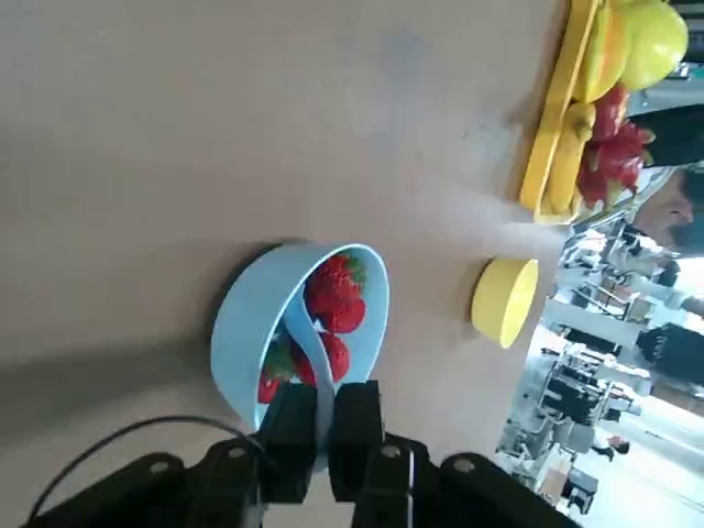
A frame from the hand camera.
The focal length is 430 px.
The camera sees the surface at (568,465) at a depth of 254.2 centimeters.
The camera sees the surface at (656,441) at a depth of 598.6 centimeters.
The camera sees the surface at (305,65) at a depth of 22.2 centimeters.
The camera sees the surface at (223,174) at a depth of 20.4 centimeters.
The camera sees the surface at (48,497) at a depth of 18.2 centimeters.
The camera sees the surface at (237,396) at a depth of 20.1 centimeters.
